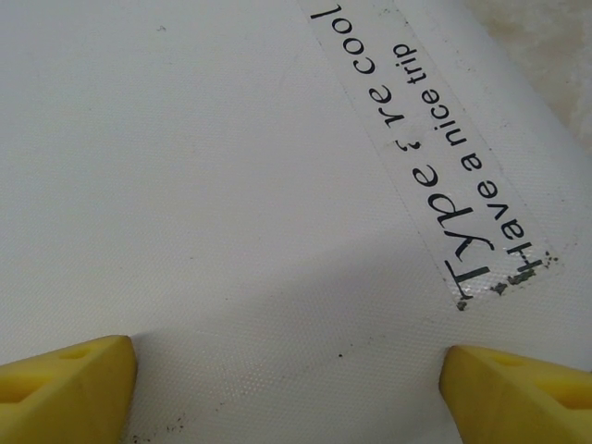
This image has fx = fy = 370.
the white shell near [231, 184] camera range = 12.1 cm.
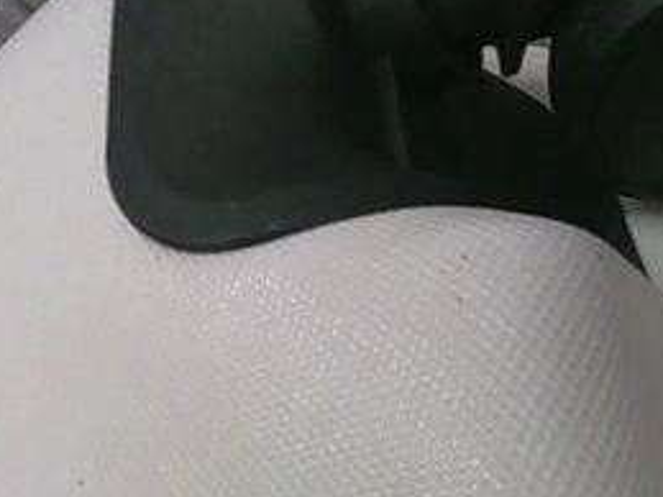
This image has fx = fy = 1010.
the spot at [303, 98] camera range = 11.6 cm.
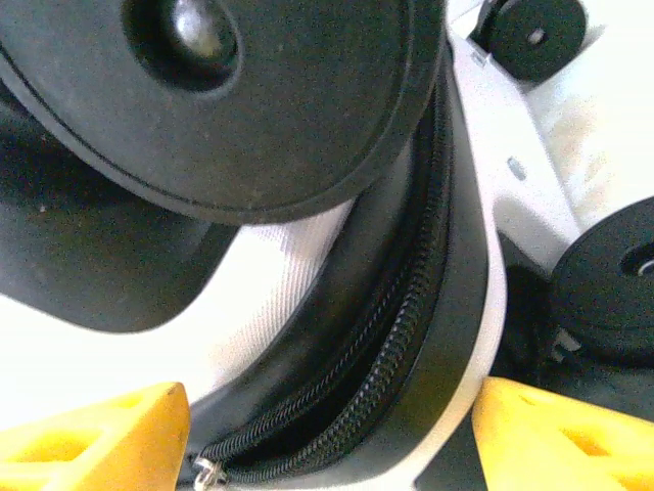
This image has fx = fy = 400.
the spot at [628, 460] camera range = 6.0 cm.
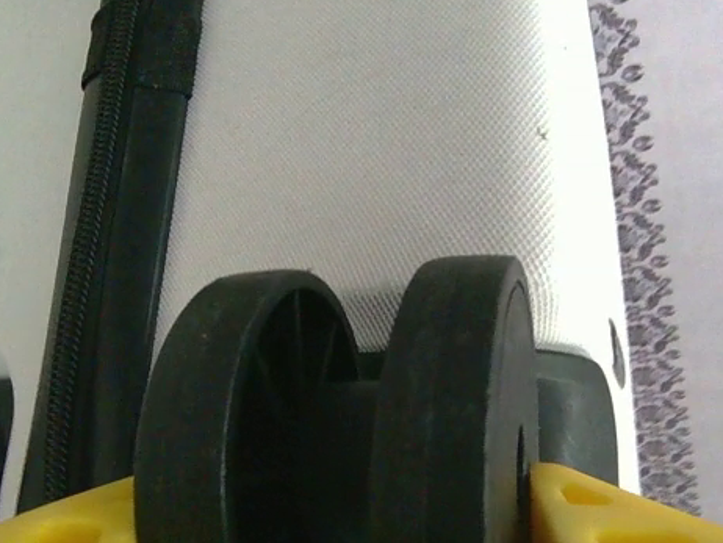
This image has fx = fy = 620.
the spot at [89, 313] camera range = 14.2 cm.
